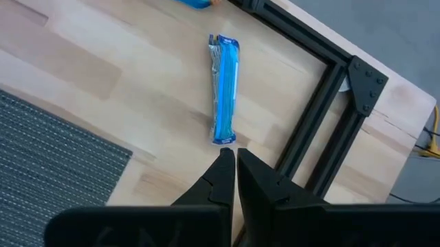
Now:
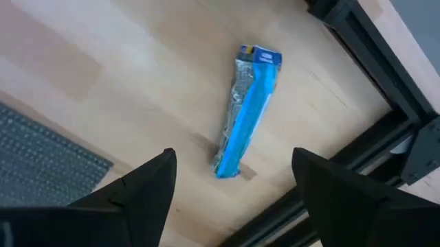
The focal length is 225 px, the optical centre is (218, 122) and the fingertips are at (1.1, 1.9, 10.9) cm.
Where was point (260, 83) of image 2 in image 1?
[227, 55]
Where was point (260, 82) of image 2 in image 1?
[227, 54]
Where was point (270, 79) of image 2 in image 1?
[233, 52]
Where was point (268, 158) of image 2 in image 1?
[256, 124]
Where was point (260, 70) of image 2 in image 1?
[225, 47]
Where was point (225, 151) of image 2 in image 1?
[217, 111]
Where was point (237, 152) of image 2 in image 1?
[226, 112]
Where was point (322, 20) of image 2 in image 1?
[250, 8]
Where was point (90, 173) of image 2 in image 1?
[113, 166]
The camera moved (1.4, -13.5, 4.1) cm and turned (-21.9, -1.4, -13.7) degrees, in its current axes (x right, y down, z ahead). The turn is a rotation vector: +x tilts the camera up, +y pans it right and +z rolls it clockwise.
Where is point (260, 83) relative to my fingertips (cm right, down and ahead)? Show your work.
In image 1: (227, 55)
Lens distortion: small
Without the rotation = (227, 55) rotated by (21.9, 1.4, 13.7) degrees = (266, -50)
Disparity in y = -50 - 83 = -133 px
Pixels from centre = -50 - 122 = -172 px
Depth = (focal length · move down - pixels from centre · move ahead) / disparity = (225 · (-13.5) - (-172) · 4.1) / (-133) = (-3037.5 - (-705.2)) / (-133) = -2332.3 / (-133) = 17.5 cm
Right of the camera = (x - centre x) · depth / focal length = (260 - 218) · 17.5 / 225 = 3.3 cm
Down from the camera = (y - centre y) · depth / focal length = (83 - 122) · 17.5 / 225 = -3.0 cm
Offset = (right, down, depth) - fingertips = (3.3, -3.0, 17.5) - (1.1, 1.9, 10.9) = (2.2, -4.9, 6.6) cm
If I closed now, would that point be between the fingertips? no
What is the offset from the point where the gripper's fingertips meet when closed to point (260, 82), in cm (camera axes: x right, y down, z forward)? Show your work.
In image 1: (227, 54)
Lens distortion: small
Without the rotation = (227, 54) rotated by (21.9, 1.4, 13.7) degrees = (266, -51)
Disparity in y = -51 - 82 = -133 px
Pixels from centre = -51 - 122 = -173 px
Depth = (focal length · move down - pixels from centre · move ahead) / disparity = (225 · (-13.5) - (-173) · 4.1) / (-133) = (-3037.5 - (-709.3)) / (-133) = -2328.2 / (-133) = 17.5 cm
Right of the camera = (x - centre x) · depth / focal length = (260 - 218) · 17.5 / 225 = 3.3 cm
Down from the camera = (y - centre y) · depth / focal length = (82 - 122) · 17.5 / 225 = -3.1 cm
Offset = (right, down, depth) - fingertips = (3.3, -3.1, 17.5) - (1.1, 1.9, 10.9) = (2.2, -5.0, 6.6) cm
If I closed now, would that point be between the fingertips? no
